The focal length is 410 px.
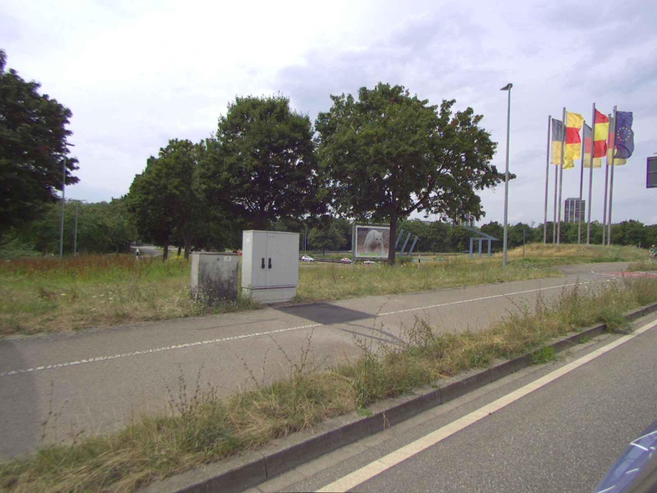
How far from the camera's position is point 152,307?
6.81 m

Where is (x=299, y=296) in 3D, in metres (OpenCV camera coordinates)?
(-0.61, 0.99, 8.44)

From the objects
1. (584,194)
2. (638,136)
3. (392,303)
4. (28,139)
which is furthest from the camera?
(584,194)

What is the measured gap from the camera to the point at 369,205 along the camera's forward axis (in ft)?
94.1

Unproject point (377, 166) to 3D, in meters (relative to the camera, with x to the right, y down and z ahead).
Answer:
(2.88, -4.53, 24.08)

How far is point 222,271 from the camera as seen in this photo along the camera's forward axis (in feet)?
24.0

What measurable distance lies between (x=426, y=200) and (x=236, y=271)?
26.1m

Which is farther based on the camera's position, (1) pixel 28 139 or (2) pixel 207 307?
(1) pixel 28 139

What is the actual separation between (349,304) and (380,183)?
70.6ft

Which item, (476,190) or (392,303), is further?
(476,190)

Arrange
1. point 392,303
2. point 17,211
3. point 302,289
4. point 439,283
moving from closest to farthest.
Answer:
point 392,303 → point 302,289 → point 439,283 → point 17,211

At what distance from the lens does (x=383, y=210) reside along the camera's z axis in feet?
98.7

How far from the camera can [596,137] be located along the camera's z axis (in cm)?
5585

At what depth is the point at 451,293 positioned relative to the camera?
1018 centimetres

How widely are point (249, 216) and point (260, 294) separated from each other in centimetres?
2543

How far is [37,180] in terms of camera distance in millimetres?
27894

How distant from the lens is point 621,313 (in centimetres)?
755

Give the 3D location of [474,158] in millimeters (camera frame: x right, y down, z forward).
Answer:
(9741, -5660, 27532)

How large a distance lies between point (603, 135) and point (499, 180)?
3821 centimetres

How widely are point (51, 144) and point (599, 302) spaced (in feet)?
112

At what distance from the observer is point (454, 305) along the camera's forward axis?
8.61 meters

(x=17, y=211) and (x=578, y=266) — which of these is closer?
(x=17, y=211)

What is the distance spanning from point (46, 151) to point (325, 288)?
85.0ft
